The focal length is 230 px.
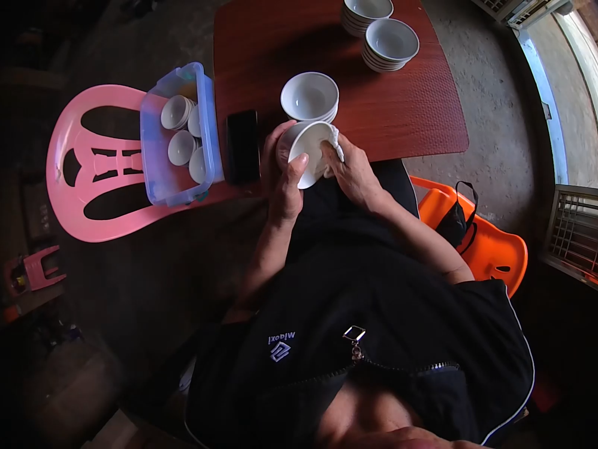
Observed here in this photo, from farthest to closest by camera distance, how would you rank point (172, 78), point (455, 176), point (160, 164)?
point (455, 176)
point (160, 164)
point (172, 78)

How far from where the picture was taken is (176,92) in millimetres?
506

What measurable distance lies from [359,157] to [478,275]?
627 mm

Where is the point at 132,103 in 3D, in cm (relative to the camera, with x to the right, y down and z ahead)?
(-48.1, -33.3, 45.4)

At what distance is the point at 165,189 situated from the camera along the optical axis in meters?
0.540

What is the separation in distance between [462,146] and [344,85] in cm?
30.1

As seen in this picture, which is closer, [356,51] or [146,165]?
[356,51]

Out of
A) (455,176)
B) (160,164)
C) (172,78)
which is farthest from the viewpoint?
(455,176)

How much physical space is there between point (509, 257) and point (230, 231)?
41.38 inches

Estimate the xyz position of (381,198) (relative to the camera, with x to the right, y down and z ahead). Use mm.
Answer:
(119, -38, 317)

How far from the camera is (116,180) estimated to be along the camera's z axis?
51.2 centimetres

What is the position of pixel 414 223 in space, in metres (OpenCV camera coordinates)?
(0.176, -0.001, 0.322)

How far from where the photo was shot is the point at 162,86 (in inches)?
17.93

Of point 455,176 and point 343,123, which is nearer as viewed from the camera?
point 343,123

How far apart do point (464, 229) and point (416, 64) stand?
0.535 metres

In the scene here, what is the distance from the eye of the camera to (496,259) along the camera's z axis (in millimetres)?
542

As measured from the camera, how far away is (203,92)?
16.42 inches

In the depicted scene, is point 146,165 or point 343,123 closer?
point 343,123

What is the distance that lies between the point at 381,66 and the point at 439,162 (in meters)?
0.734

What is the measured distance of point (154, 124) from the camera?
1.676ft

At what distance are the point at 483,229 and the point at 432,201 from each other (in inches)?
9.35

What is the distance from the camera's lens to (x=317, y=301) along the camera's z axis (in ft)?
0.830

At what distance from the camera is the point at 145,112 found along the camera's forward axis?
18.68 inches
